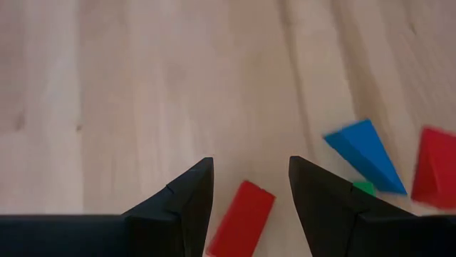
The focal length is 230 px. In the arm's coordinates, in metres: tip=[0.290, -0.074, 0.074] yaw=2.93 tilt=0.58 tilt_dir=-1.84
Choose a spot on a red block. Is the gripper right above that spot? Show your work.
Red block: at (242, 218)
Going straight down, the gripper lands at: (239, 177)
Offset right in the picture ≈ 0.001 m
Offset up in the picture ≈ -0.029 m
Picture right, in the arm's axes = (cos(yaw), sin(yaw)) = (cos(2.93), sin(2.93)) = (-0.978, 0.210)
Picture up, in the arm's axes = (-sin(yaw), cos(yaw)) = (-0.210, -0.978)
Move = offset right · picture right + offset up · picture up = 0.001 · (-0.978, 0.210) + (-0.029) · (-0.210, -0.978) = (0.005, 0.029) m
Goal = tip + move = (0.290, -0.074) + (0.005, 0.029) = (0.295, -0.045) m
Distance to move = √(0.005² + 0.029²) = 0.029 m
Lined up (within 0.02 m)? 0.029 ≥ 0.02, so no
